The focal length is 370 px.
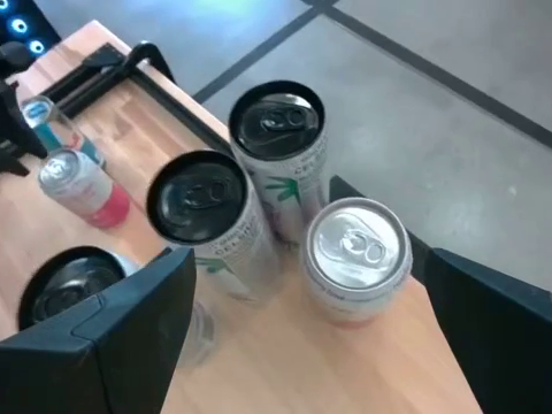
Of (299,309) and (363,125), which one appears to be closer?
(299,309)

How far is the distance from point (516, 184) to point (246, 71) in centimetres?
126.1

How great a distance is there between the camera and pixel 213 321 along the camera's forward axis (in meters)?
0.319

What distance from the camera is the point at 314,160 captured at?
21.2 centimetres

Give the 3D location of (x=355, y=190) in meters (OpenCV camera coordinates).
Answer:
(0.307, -0.064, 1.433)

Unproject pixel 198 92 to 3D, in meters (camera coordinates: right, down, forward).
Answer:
(-0.369, -0.546, 1.797)

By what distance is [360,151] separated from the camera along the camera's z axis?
1.508 metres

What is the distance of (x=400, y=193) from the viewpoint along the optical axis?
4.586 ft

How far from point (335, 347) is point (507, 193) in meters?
1.325

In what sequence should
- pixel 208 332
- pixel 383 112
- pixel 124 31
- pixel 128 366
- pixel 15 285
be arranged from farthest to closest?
pixel 124 31 > pixel 383 112 > pixel 15 285 > pixel 208 332 > pixel 128 366

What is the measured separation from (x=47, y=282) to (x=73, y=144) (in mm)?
391

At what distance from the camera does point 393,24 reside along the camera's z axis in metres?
1.802

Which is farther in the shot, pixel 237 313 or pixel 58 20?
pixel 58 20

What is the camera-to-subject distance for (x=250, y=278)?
25.3 cm

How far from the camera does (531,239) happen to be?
4.126ft

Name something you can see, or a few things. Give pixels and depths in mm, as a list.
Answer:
- silver-topped can (355, 255): 204 mm

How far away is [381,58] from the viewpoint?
1.719m

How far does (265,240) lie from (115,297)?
0.162 meters
